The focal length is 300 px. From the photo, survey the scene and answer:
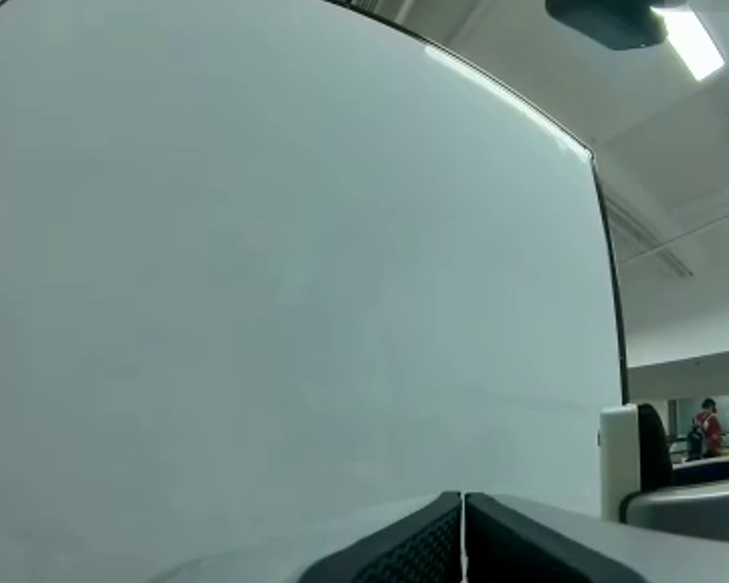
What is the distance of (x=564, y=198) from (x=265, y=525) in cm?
59.2

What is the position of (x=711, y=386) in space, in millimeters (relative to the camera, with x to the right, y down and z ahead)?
(4847, 1187, 2356)

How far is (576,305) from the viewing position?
0.363 meters

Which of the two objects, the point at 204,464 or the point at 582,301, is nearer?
the point at 204,464

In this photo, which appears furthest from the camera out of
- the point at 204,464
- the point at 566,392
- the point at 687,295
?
the point at 687,295

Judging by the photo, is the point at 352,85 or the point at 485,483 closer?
the point at 485,483

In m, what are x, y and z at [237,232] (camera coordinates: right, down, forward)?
(-0.110, -0.051, 0.273)

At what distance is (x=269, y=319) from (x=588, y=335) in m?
0.405

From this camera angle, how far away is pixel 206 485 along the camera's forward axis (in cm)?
19.7

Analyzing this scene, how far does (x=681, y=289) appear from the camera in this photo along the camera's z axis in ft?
9.490

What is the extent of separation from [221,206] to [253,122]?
0.359 feet

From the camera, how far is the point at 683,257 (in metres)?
2.643

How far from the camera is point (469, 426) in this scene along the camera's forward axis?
261 mm

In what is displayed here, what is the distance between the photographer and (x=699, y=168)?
1705mm

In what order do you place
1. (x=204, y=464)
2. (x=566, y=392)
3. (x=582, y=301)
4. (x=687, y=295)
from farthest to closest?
(x=687, y=295) → (x=582, y=301) → (x=566, y=392) → (x=204, y=464)

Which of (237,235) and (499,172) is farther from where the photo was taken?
(499,172)

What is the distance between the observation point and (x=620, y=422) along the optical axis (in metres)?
0.109

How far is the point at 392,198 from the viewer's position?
1.085ft

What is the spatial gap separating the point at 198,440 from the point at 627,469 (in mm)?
279

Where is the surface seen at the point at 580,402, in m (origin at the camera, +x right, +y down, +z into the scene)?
(0.274, 0.140, 0.307)

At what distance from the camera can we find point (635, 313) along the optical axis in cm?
345.3

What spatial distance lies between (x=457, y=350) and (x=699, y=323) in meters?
5.021

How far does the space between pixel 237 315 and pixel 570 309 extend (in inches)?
15.59
